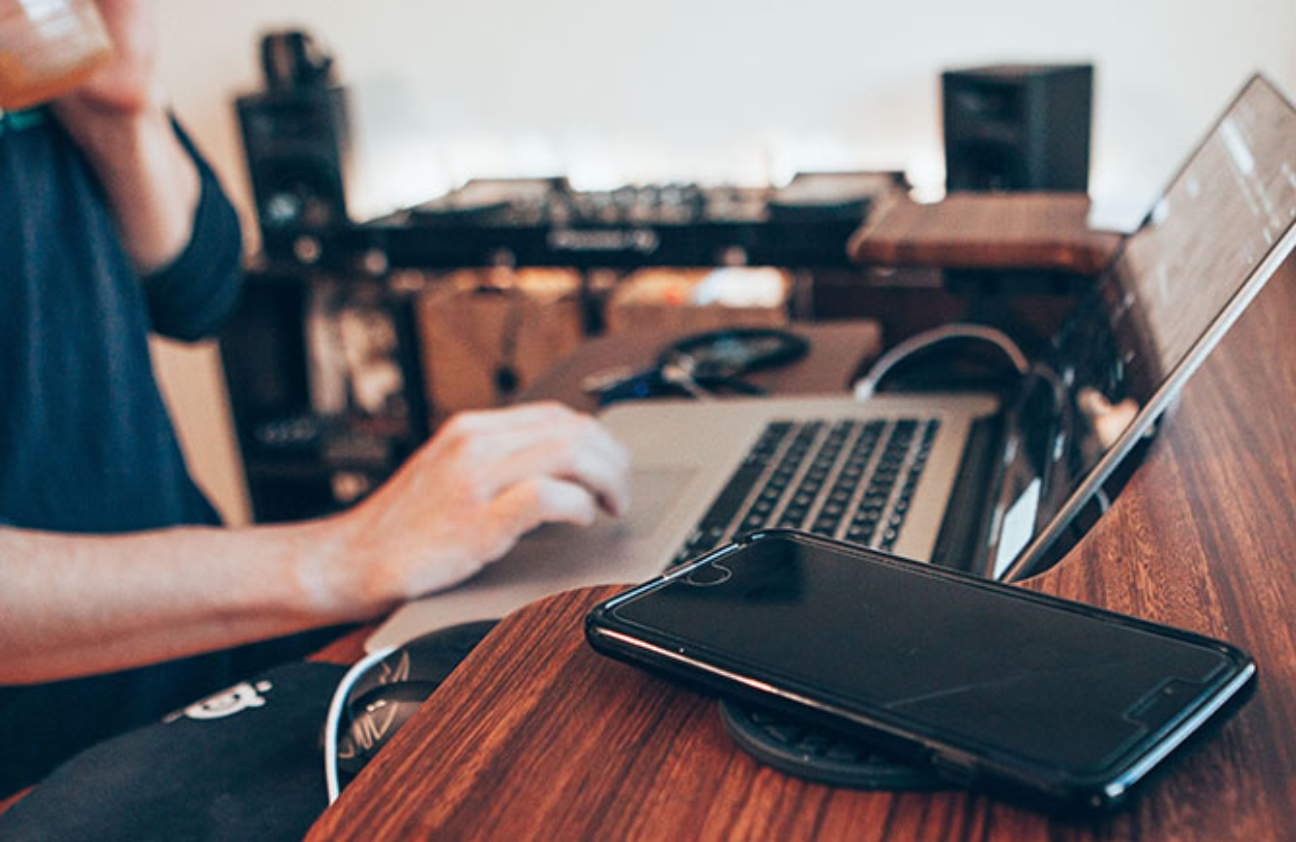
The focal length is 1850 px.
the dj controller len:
0.6 metres.
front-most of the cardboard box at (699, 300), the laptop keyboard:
The laptop keyboard.
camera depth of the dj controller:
1.7 metres.
